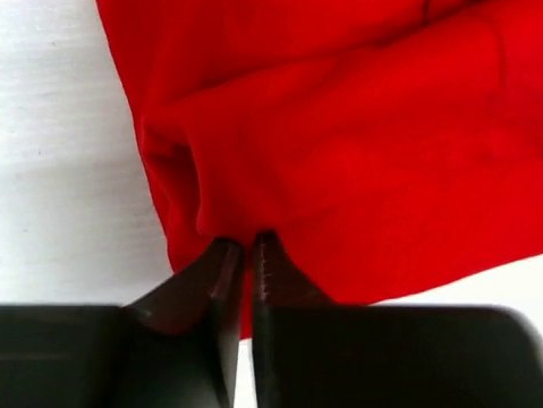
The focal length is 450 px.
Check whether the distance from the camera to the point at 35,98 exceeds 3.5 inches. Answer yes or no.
yes
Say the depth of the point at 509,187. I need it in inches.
7.2 inches
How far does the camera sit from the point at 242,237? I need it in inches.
5.6 inches
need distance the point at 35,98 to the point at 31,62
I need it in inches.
0.4 inches
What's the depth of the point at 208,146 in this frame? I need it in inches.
5.2 inches
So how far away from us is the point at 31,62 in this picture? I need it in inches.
4.9 inches
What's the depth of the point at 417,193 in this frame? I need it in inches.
6.7 inches
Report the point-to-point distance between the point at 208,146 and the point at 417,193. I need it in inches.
3.3 inches
